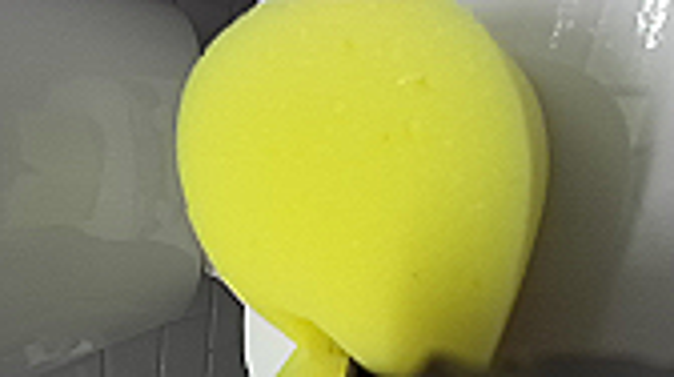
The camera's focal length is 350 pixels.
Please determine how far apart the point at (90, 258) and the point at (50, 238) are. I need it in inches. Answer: 1.4 in.
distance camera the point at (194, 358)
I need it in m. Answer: 0.628 m.
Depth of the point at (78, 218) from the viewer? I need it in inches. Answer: 11.3 in.
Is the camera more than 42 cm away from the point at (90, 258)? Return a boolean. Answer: False
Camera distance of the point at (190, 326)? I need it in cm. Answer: 61.0 cm.
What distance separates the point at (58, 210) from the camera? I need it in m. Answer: 0.276 m.
